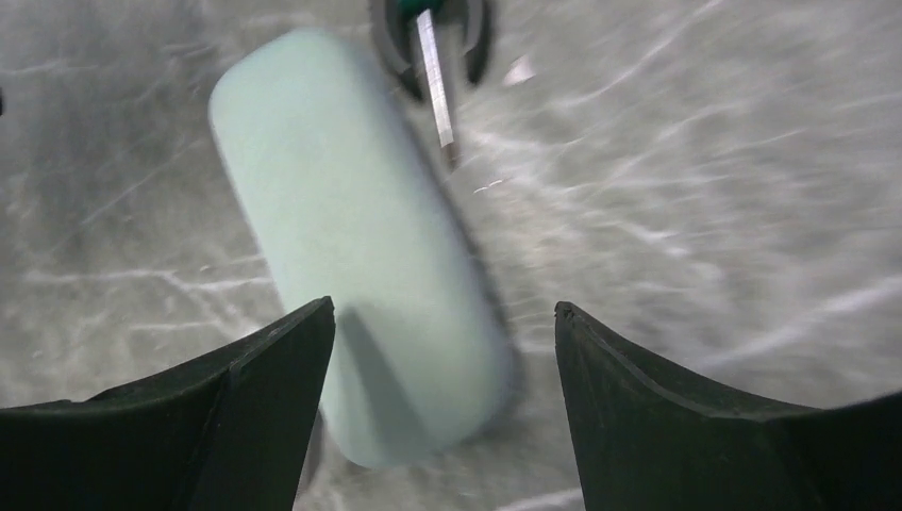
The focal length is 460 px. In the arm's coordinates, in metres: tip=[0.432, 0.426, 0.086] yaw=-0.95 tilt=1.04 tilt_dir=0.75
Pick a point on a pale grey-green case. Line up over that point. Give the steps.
Pale grey-green case: pixel (333, 181)
Where the gripper would land: (461, 313)
Gap right in the picture ≈ -0.049 m
Gap up in the picture ≈ 0.052 m
Picture right, in the arm's axes = (cos(yaw), sin(yaw)) = (cos(-0.95), sin(-0.95)) = (0.582, -0.813)
Picture up, in the arm's axes = (-sin(yaw), cos(yaw)) = (0.813, 0.582)
Move = gap right · picture right + gap up · picture up = -0.049 · (0.582, -0.813) + 0.052 · (0.813, 0.582) = (0.014, 0.070) m
New position = tip + move = (0.432, 0.426) + (0.014, 0.070) = (0.446, 0.496) m
Length of the move = √(0.014² + 0.070²) = 0.071 m
Already lined up (within 0.02 m)? 0.071 ≥ 0.02, so no
